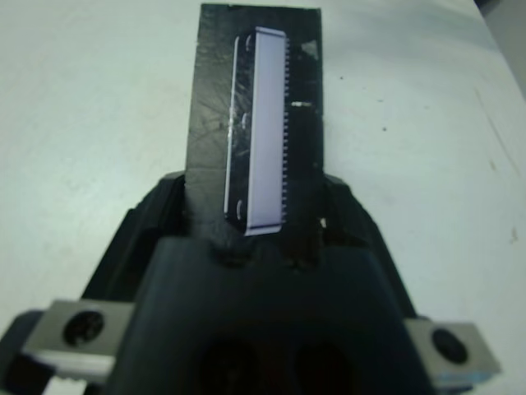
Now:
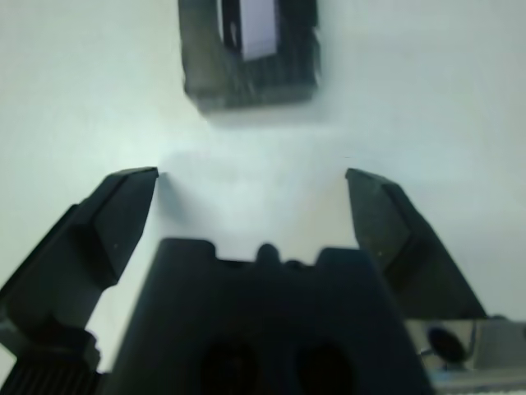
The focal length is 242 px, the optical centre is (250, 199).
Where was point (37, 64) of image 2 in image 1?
[30, 126]
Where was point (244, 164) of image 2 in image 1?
hidden
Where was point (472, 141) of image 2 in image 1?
[449, 298]
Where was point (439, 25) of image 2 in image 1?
[416, 186]
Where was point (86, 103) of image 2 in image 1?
[67, 178]
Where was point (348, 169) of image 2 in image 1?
hidden
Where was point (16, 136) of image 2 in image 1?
out of view
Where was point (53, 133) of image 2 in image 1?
[15, 200]
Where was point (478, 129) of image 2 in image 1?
[454, 287]
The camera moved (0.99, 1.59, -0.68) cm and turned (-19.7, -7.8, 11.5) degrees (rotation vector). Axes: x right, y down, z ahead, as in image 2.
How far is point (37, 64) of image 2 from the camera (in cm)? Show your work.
Match in image 1: (30, 126)
Lens distortion: too large to triangulate
Estimated depth ≈ 12.9 cm
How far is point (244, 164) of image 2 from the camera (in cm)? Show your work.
Match in image 1: hidden, so can't triangulate
Estimated depth ≈ 12.0 cm
